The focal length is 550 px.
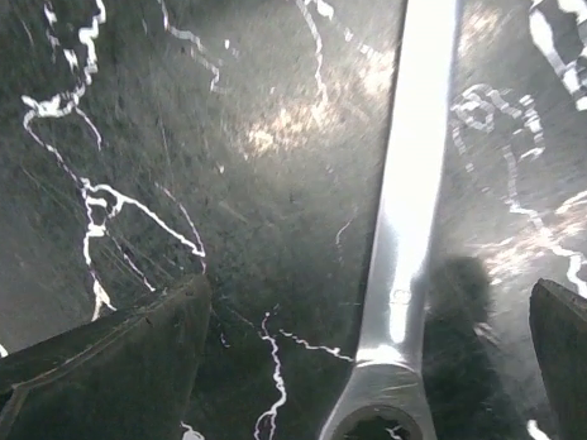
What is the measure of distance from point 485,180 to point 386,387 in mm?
71

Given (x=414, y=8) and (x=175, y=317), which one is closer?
(x=175, y=317)

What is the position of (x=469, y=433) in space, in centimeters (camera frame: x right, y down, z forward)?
(5.7, 6.9, 16.9)

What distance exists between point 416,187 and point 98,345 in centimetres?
10.1

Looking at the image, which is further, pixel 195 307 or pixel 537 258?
pixel 537 258

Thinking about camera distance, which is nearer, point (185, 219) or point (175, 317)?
point (175, 317)

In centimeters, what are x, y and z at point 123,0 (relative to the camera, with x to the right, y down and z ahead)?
(-5.0, -6.5, 17.2)

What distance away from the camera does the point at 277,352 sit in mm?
171

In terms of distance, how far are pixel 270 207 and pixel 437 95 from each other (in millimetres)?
62

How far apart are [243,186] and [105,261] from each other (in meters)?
0.05

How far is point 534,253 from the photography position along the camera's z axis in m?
0.17

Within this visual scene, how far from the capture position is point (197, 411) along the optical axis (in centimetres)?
17.3

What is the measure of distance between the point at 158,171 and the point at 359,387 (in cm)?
8.8

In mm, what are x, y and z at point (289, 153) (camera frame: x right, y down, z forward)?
(-1, -20, 170)

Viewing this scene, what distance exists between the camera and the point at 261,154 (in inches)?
6.72

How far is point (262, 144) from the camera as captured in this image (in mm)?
171

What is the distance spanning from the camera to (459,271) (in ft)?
0.55

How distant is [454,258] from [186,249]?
8.3 centimetres

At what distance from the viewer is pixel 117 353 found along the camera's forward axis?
0.339 ft

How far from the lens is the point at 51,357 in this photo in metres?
0.10

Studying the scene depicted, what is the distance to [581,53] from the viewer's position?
0.17 meters
